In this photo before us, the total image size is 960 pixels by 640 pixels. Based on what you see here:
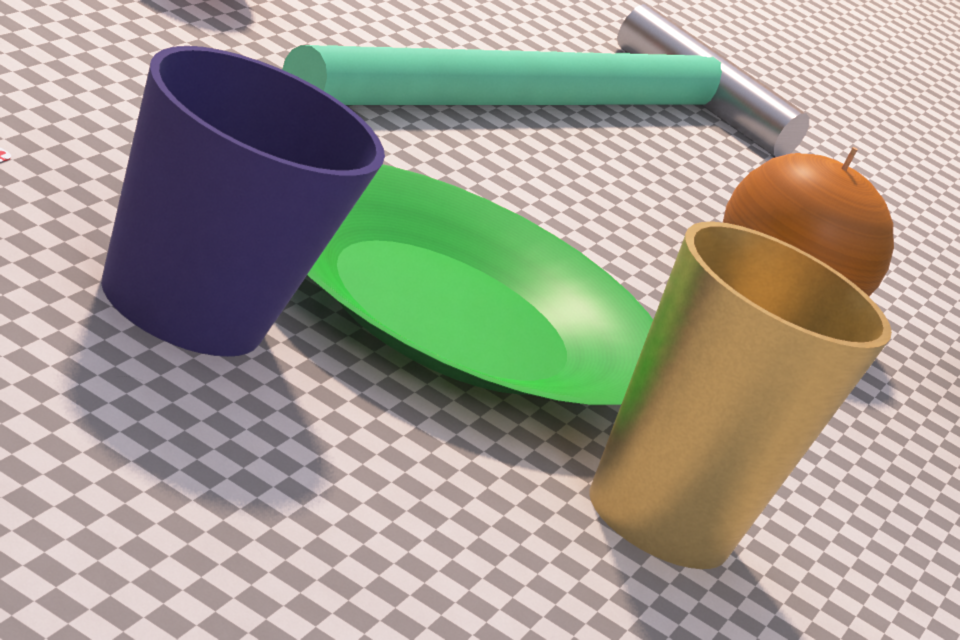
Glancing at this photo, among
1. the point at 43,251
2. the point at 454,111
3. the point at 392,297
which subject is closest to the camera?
the point at 43,251

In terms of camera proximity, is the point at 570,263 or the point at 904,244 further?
the point at 904,244

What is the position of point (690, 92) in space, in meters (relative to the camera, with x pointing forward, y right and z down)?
(1.257, 0.105, -0.113)

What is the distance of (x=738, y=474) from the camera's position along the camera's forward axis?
80.8cm

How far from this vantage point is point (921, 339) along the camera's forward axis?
1.125m

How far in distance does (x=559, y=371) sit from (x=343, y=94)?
0.195 meters

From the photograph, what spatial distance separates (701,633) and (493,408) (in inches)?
4.82

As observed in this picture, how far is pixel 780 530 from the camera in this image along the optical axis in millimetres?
885

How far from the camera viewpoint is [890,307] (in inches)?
45.07

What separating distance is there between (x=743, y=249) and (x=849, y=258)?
0.672ft

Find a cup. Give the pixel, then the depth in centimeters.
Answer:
(730,391), 79.3 centimeters

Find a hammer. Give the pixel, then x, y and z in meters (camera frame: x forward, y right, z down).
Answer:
(563, 78), at (1.167, 0.039, -0.112)

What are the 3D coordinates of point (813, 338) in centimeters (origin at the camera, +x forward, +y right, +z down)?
(78.1, 10.3, 0.6)

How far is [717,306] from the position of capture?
2.584 ft

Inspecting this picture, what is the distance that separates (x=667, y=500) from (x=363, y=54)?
0.314 metres

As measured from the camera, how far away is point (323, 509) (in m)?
0.759

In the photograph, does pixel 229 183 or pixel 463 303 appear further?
pixel 463 303

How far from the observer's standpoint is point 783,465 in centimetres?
81.4

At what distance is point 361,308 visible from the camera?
2.856 feet
